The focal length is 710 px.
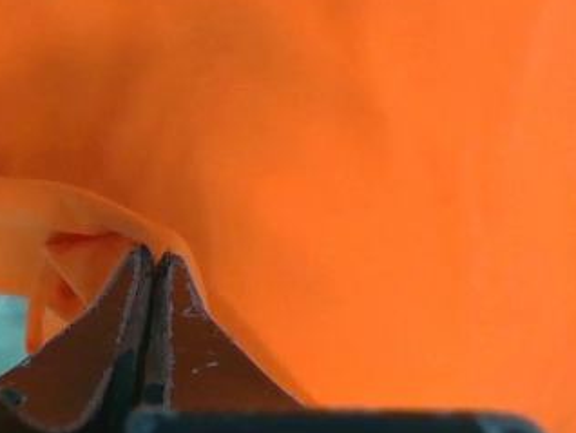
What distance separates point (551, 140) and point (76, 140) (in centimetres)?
23.3

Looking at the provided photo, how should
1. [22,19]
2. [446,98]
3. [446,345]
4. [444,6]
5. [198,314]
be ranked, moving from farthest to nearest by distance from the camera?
1. [446,345]
2. [446,98]
3. [444,6]
4. [22,19]
5. [198,314]

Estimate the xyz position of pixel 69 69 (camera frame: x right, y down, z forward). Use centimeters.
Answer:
(-8.3, -5.6, 25.8)

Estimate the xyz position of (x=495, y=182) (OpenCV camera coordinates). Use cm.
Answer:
(10.0, -1.7, 36.4)

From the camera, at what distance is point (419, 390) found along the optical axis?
40.8 centimetres

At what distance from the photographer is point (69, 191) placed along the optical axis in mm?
250

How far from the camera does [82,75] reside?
26.1cm

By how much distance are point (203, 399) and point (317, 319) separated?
28.5 centimetres

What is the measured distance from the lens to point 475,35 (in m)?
0.324

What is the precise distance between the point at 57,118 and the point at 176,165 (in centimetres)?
5.3

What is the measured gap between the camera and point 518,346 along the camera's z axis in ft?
1.386

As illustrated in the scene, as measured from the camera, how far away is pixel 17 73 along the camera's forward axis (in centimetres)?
25.1

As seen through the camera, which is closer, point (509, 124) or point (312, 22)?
point (312, 22)

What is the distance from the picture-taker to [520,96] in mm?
349

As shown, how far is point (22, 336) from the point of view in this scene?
0.298m

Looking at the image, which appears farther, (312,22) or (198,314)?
(312,22)

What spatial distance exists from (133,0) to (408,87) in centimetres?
13.0

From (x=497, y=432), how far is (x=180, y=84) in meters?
0.256

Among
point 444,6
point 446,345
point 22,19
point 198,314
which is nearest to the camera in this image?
point 198,314

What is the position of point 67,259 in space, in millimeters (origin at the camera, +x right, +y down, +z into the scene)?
(-79, 16, 248)

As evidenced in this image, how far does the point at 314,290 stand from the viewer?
0.350 metres

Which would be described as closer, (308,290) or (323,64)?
(323,64)

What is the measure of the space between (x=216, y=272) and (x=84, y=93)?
0.104m
